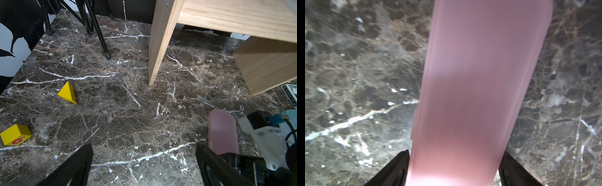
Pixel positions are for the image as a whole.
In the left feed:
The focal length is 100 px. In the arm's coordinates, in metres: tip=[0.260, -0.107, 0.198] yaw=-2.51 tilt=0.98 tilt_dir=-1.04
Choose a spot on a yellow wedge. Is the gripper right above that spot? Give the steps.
Yellow wedge: at (67, 93)
Going straight down, the gripper lands at: (134, 151)
Offset right in the image ~ -0.177 m
Offset up in the image ~ 0.121 m
Image right, in the arm's axes = (cos(yaw), sin(yaw)) = (cos(-2.51), sin(-2.51)) = (-0.807, -0.590)
Image up, in the arm's axes = (-sin(yaw), cos(yaw)) = (0.590, -0.807)
Move = offset right * image right + offset up * image up = -0.177 * (-0.807, -0.590) + 0.121 * (0.590, -0.807) = (0.214, 0.007) m
New position = tip + move = (0.260, -0.107) + (0.214, 0.007) = (0.474, -0.100) m
Distance to move = sqrt(0.214**2 + 0.007**2) = 0.214 m
Lined up (within 0.02 m)? 0.214 >= 0.02, so no
